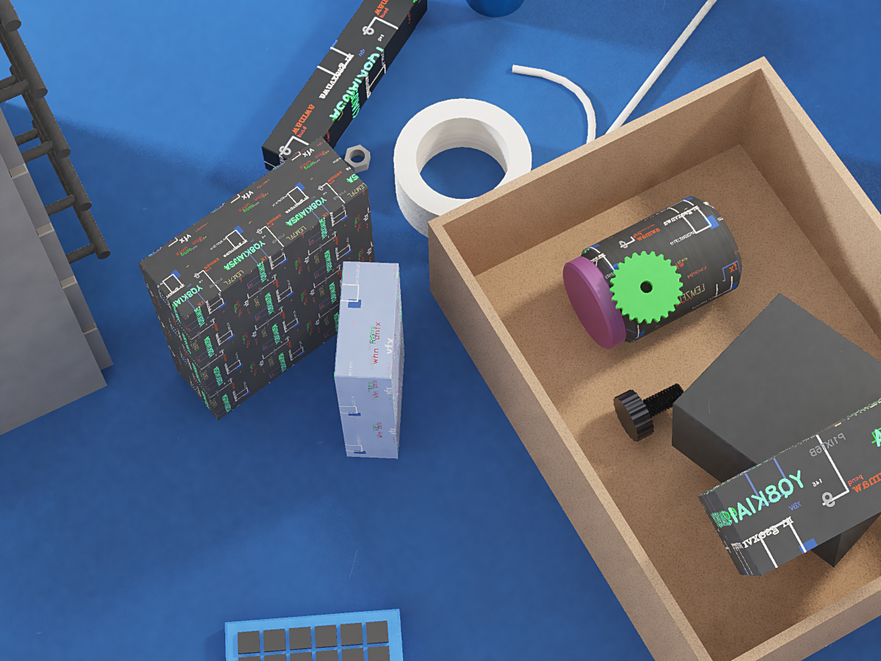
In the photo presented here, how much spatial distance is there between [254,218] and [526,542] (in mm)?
328

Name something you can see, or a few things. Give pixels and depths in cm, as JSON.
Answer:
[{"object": "gear", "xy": [642, 300], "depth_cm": 137.0}]

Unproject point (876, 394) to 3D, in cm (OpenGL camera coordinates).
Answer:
(31.3, -4.6, -130.1)

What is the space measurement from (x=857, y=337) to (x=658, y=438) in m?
0.184

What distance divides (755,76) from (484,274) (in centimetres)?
26.6

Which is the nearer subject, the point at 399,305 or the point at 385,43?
the point at 399,305

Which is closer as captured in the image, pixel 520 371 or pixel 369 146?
pixel 520 371

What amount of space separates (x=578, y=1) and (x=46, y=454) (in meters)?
0.599

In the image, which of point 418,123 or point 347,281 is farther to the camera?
point 418,123

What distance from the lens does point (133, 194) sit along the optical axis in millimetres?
1509

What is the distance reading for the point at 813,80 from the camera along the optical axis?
1.549 meters

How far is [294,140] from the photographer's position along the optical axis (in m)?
1.485

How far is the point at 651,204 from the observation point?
4.914 feet

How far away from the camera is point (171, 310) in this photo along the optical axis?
1.274 metres

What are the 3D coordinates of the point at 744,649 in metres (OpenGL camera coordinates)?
(0.226, -0.237, -1.344)

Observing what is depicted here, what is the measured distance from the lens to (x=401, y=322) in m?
1.374

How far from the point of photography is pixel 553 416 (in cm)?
129.6

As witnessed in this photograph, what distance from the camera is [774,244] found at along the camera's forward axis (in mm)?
1482
